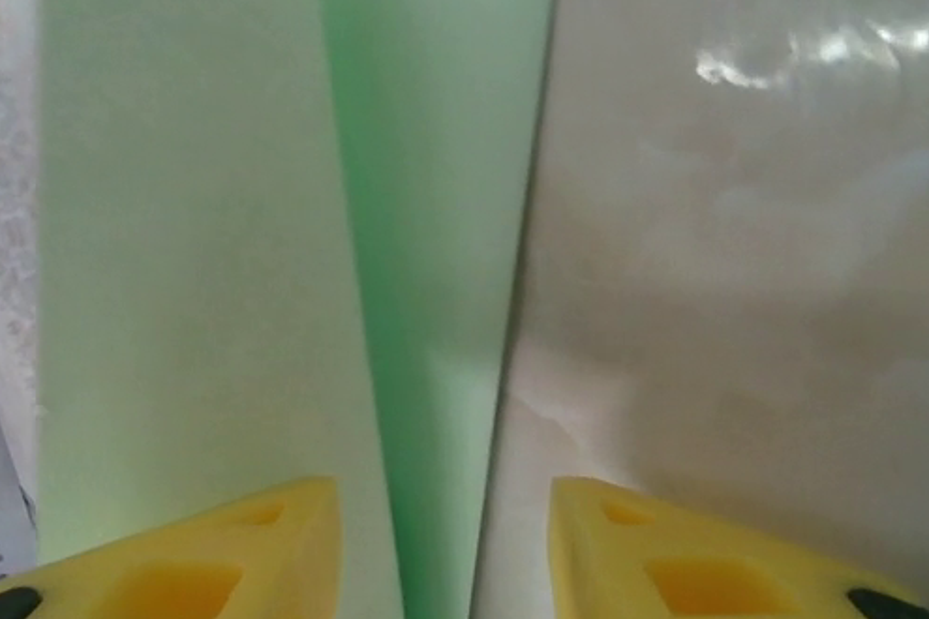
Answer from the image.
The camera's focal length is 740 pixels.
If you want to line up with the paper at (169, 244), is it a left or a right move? left
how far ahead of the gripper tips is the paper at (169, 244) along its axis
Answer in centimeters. 0.7
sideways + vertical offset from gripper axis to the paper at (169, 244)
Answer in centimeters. left: 3.2, up: 3.4
